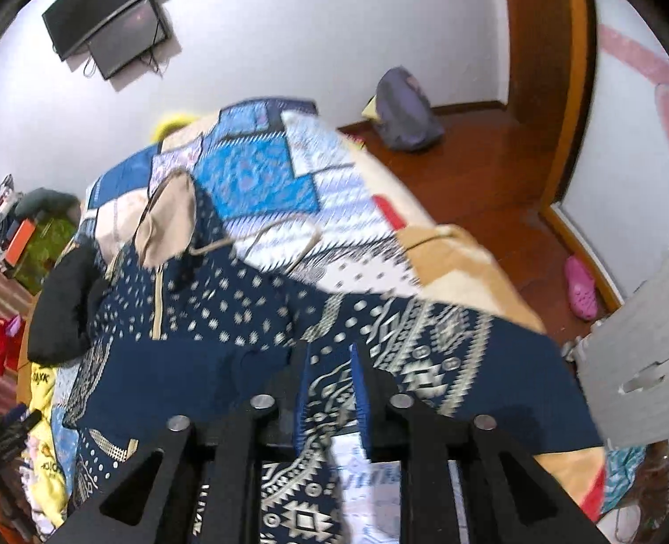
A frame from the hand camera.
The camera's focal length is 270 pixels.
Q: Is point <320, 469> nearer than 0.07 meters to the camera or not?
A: nope
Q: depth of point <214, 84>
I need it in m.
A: 1.032
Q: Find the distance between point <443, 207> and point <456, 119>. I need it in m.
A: 0.885
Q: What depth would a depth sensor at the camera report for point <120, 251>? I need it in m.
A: 0.438
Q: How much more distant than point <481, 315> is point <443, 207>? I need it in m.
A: 0.791
